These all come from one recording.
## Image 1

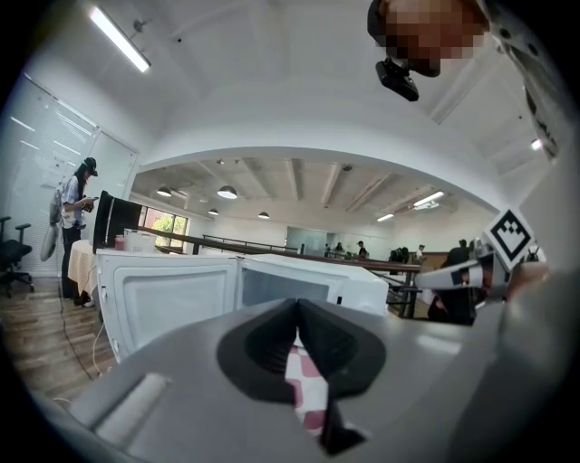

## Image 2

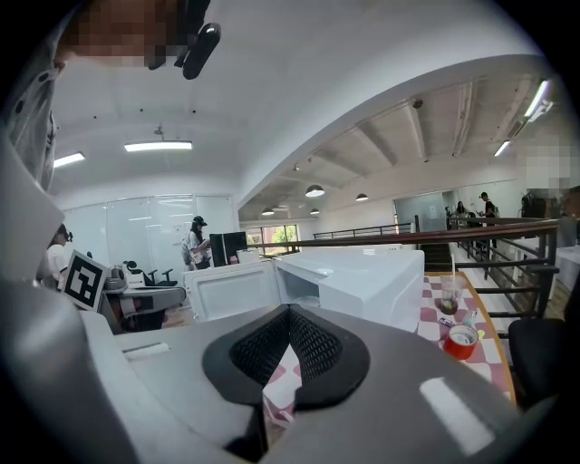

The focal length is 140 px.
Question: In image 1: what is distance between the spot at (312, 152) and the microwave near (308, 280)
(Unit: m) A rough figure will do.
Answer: 1.5 meters

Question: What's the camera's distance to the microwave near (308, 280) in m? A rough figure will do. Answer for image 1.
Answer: 0.4 meters

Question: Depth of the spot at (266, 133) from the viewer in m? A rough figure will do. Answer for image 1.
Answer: 1.4 meters

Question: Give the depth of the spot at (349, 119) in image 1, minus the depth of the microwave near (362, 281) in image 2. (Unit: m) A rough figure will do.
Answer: 1.2 meters

